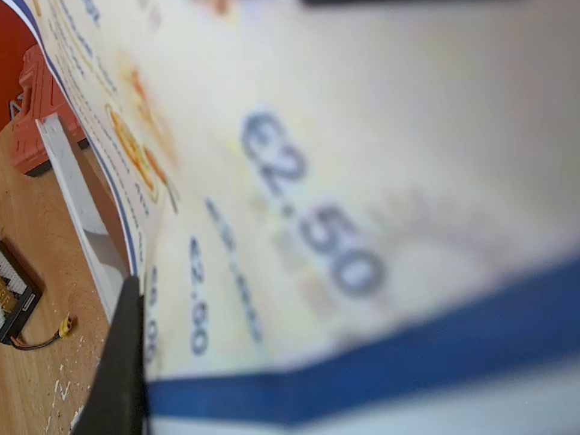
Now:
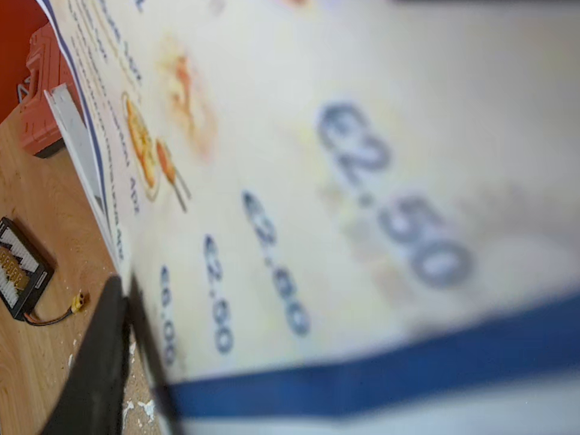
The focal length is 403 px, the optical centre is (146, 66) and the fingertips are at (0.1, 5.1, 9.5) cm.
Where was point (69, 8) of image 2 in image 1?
[50, 27]
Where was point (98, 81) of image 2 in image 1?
[81, 98]
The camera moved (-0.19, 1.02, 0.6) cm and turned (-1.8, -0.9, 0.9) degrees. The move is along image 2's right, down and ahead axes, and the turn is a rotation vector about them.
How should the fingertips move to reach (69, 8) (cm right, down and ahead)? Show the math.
Match in image 1: (50, 27)
Lens distortion: small, but non-square pixels can throw off triangulation
Depth ≈ 15.1 cm
Right of the camera ≈ -2.9 cm
Down from the camera ≈ -2.0 cm
Offset = (right, down, depth) - fingertips = (-2.9, -2.0, 15.1) - (0.1, 5.1, 9.5) = (-3.0, -7.1, 5.6) cm
Would the fingertips close on that exact spot? no
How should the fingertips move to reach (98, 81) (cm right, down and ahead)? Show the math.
Match in image 1: (81, 98)
Lens distortion: small, but non-square pixels can throw off triangulation
Depth ≈ 12.6 cm
Right of the camera = (x - centre x) · depth / focal length = (98 - 146) · 12.6 / 403 = -1.5 cm
Down from the camera = (y - centre y) · depth / focal length = (81 - 66) · 12.6 / 403 = 0.5 cm
Offset = (right, down, depth) - fingertips = (-1.5, 0.5, 12.6) - (0.1, 5.1, 9.5) = (-1.6, -4.6, 3.1) cm
Would the fingertips close on that exact spot? no
